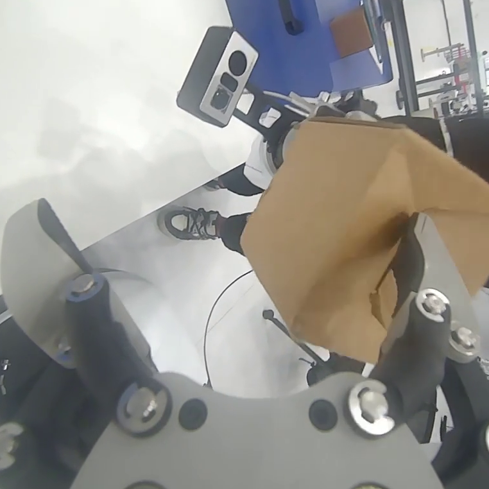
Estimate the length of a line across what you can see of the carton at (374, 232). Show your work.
Real span ≈ 8.2 cm
Edges: (307, 341), (430, 142)
Span in the image = √((430 − 307)² + (341 − 142)²) = 234 px
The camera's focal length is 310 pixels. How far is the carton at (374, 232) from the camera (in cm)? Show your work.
Distance = focal length × real span / span in the image = 310 × 8.2 / 234 = 10.9 cm
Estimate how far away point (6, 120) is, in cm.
30.9
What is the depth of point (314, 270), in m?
0.108
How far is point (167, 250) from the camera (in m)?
1.235
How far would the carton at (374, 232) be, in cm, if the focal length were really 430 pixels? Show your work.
Distance = focal length × real span / span in the image = 430 × 8.2 / 234 = 15.1 cm
